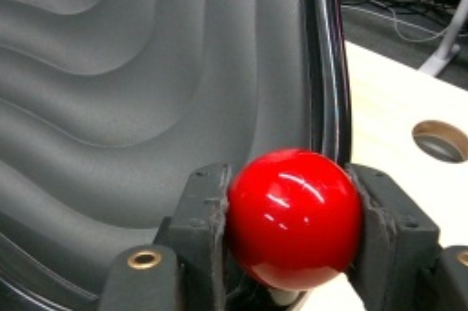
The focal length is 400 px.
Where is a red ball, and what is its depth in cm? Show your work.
Location: (295, 202)
Edges: (294, 150), (294, 290)
Apparent size = 290 - 150 = 140 px
Physical size: about 3.2 cm
Depth = focal length * physical size / apparent size = 400 * 3.2 / 140 = 9.1 cm
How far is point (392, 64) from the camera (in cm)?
38.9
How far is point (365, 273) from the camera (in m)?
0.088
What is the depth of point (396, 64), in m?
0.390
